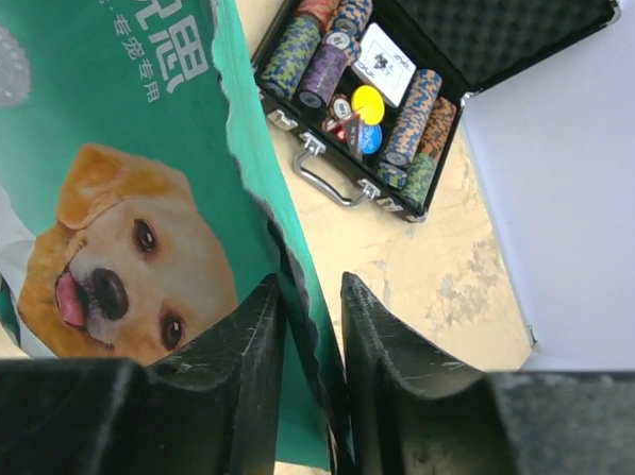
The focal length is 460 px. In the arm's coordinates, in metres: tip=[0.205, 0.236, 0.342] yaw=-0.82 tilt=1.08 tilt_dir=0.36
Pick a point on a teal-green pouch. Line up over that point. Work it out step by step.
Teal-green pouch: at (112, 187)
Spot straight below the gripper: (98, 296)
Error right in the image ≈ -0.050 m, ignoring height (the point only appears right of the landing spot because of the viewpoint)
Error up in the image ≈ 0.044 m
Image right, in the arm's axes = (cos(yaw), sin(yaw)) = (cos(-0.82), sin(-0.82)) = (0.682, -0.731)
Image up, in the arm's axes = (-sin(yaw), cos(yaw)) = (0.731, 0.682)
Move = error right * image right + error up * image up = -0.050 * (0.682, -0.731) + 0.044 * (0.731, 0.682) = (-0.002, 0.067) m
Target = tip + move = (0.205, 0.236) + (-0.002, 0.067) = (0.203, 0.303) m
Length of the move = sqrt((-0.002)^2 + 0.067^2) = 0.067 m
Lined up before moving (within 0.02 m)? 0.067 >= 0.02, so no
